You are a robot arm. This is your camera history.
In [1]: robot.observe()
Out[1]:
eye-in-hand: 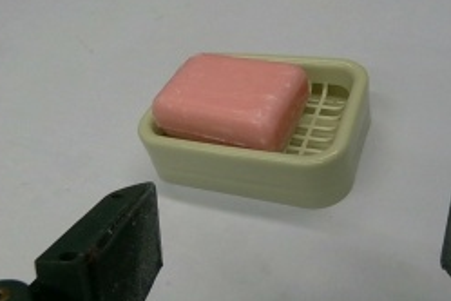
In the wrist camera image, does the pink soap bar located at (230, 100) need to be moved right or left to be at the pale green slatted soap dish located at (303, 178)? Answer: right
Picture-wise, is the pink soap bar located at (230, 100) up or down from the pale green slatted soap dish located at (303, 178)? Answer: up
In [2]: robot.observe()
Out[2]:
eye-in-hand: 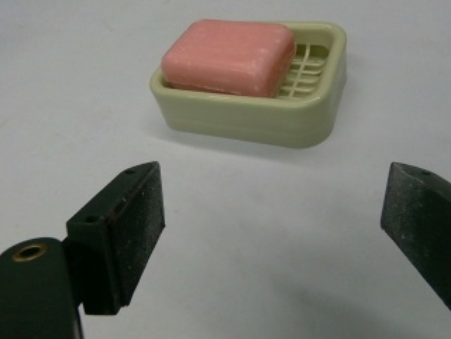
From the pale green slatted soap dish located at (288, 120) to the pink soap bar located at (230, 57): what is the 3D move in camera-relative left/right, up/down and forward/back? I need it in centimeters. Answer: 3.3 to the left / 3.9 up / 0.7 forward
